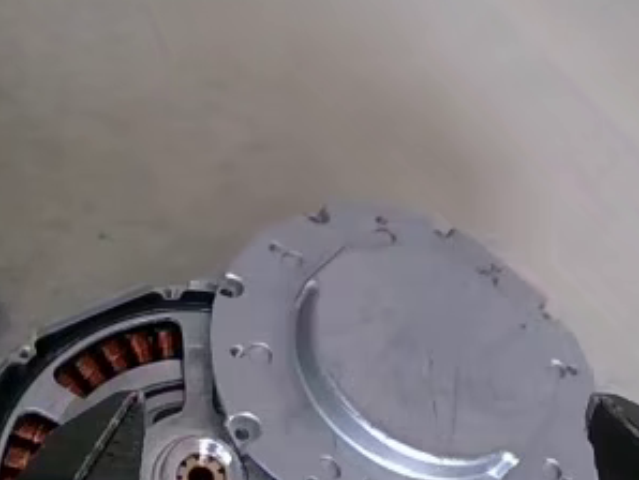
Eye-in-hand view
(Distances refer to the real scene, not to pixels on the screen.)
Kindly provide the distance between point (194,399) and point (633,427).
About 8.3cm
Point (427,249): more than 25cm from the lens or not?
No
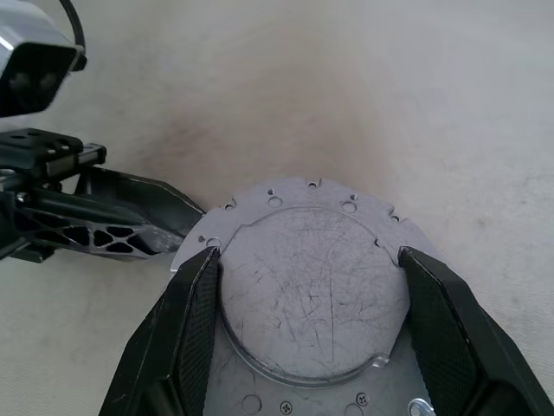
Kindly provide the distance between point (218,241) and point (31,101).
About 12.1cm
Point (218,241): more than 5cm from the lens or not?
Yes
